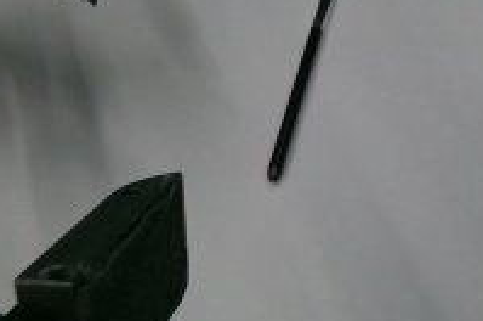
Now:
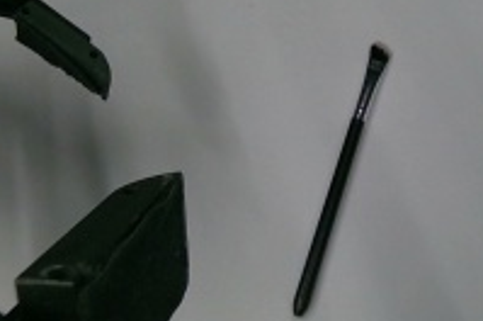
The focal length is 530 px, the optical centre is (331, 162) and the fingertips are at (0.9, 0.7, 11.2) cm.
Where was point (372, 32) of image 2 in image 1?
out of view
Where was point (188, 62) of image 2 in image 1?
[162, 2]
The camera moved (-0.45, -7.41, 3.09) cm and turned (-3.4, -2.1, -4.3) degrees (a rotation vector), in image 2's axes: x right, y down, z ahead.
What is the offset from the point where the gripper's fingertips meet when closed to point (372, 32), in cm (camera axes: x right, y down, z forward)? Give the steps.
In image 1: out of view, so can't triangulate
Depth ≈ 30.8 cm
Right of the camera = (x - centre x) * depth / focal length = (372 - 331) * 30.8 / 530 = 2.4 cm
Down from the camera = (y - centre y) * depth / focal length = (32 - 162) * 30.8 / 530 = -7.6 cm
From the fingertips = (right, down, depth) - fingertips = (2.4, -7.6, 30.8) - (0.9, 0.7, 11.2) = (1.5, -8.3, 19.6) cm
Between the fingers? no
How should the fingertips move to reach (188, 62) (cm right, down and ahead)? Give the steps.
In image 1: (162, 2)
Lens distortion: small
With the camera's turn undone = (162, 2) rotated by (3.4, 2.1, 4.3) degrees = (194, -43)
Disparity in y = -43 - 62 = -105 px
Pixels from centre = -43 - 162 = -205 px
Depth = (focal length * move down - pixels from centre * move ahead) / disparity = (530 * (-7.41) - (-205) * 3.09) / (-105) = (-3927.3 - (-633.45)) / (-105) = -3293.85 / (-105) = 31.4 cm
Right of the camera = (x - centre x) * depth / focal length = (188 - 331) * 31.4 / 530 = -8.5 cm
Down from the camera = (y - centre y) * depth / focal length = (62 - 162) * 31.4 / 530 = -5.9 cm
From the fingertips = (right, down, depth) - fingertips = (-8.5, -5.9, 31.4) - (0.9, 0.7, 11.2) = (-9.4, -6.6, 20.2) cm
Between the fingers? no
